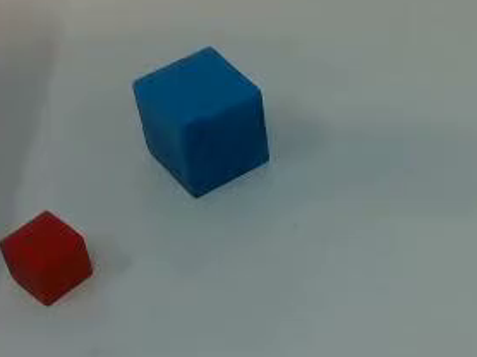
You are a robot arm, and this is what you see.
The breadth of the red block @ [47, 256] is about 3.7 centimeters.
